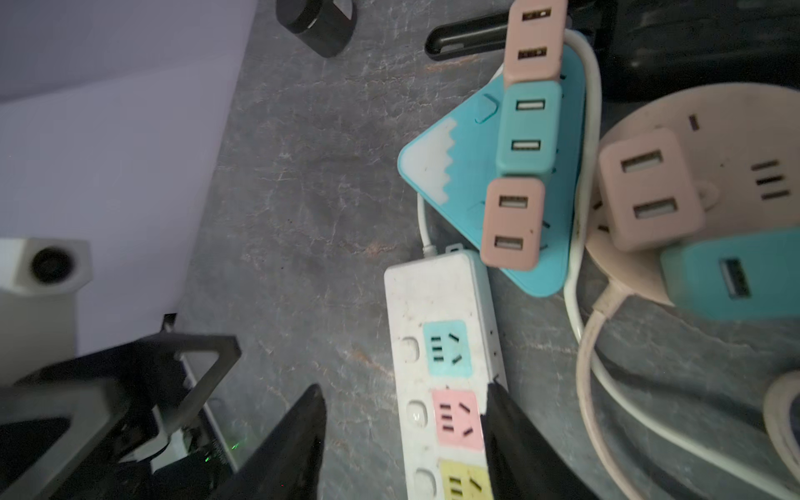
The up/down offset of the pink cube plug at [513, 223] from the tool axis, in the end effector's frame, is 3.8 cm up.
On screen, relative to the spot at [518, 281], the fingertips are lower.
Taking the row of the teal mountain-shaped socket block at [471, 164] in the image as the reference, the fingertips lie below it.
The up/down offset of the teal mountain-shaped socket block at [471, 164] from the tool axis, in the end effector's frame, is 5.0 cm up.
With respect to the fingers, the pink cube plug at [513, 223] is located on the right.
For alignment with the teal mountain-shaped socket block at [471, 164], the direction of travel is right.
